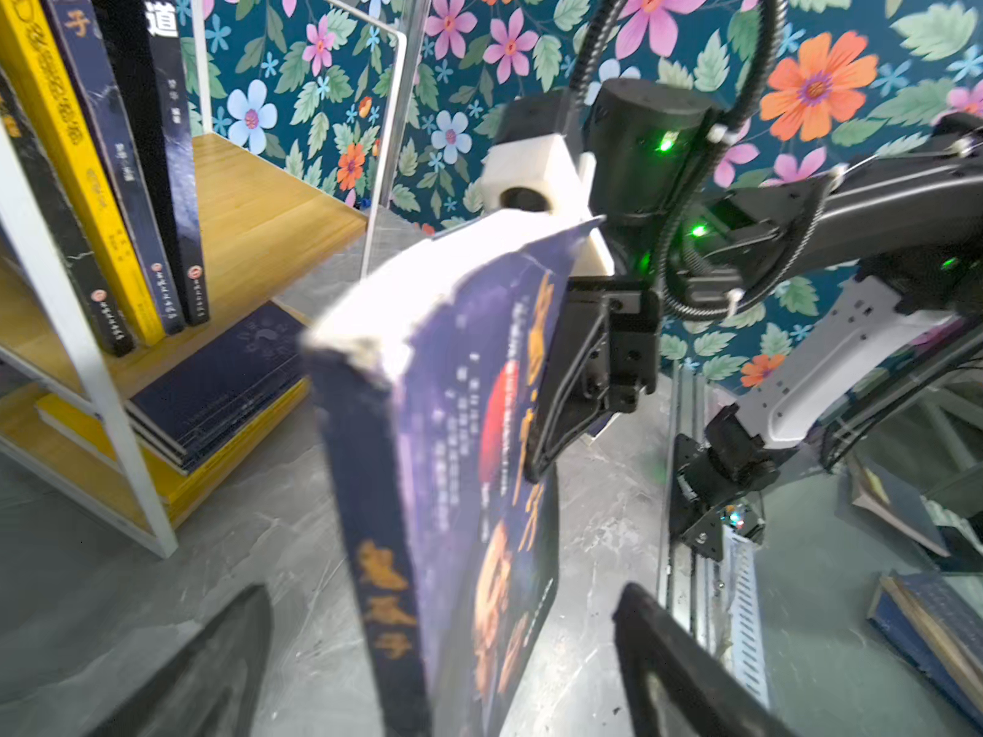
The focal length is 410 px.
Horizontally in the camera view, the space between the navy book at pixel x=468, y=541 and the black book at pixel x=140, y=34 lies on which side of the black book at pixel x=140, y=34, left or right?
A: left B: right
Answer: B
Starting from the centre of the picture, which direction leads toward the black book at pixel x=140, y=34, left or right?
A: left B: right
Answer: A
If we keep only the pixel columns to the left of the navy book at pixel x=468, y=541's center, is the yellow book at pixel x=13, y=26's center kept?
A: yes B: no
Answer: A
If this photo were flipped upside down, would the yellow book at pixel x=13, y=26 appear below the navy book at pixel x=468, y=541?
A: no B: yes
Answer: B
